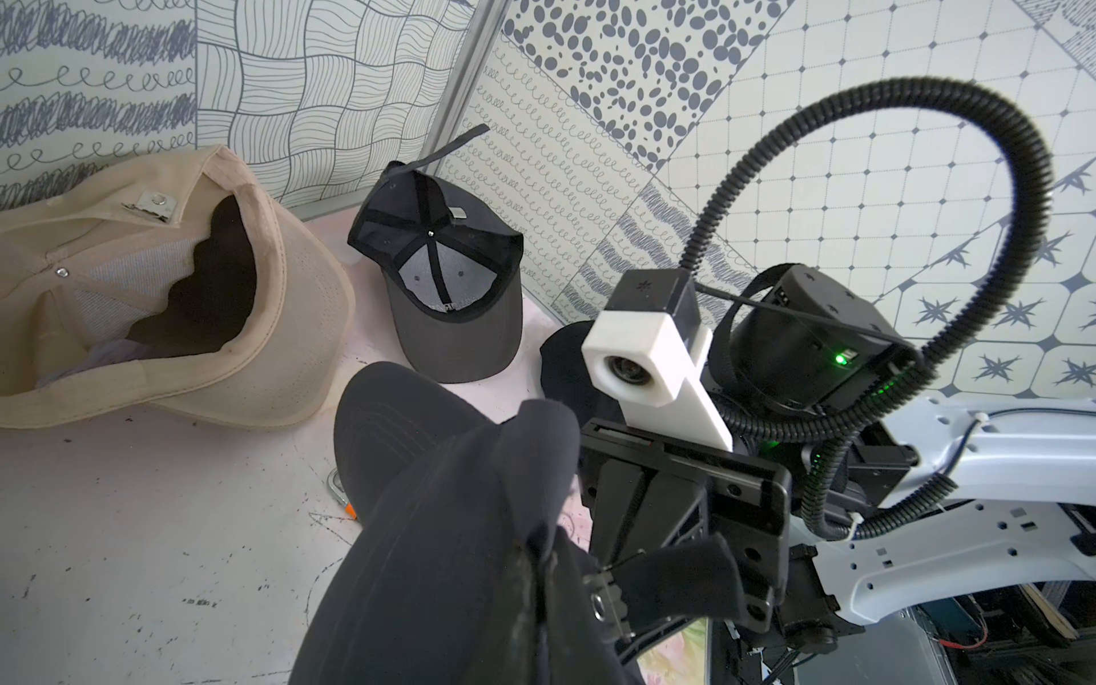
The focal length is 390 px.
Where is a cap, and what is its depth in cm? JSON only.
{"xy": [177, 298], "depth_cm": 34.6}
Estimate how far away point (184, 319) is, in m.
0.338
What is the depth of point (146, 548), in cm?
26.0
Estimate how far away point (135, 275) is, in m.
0.336
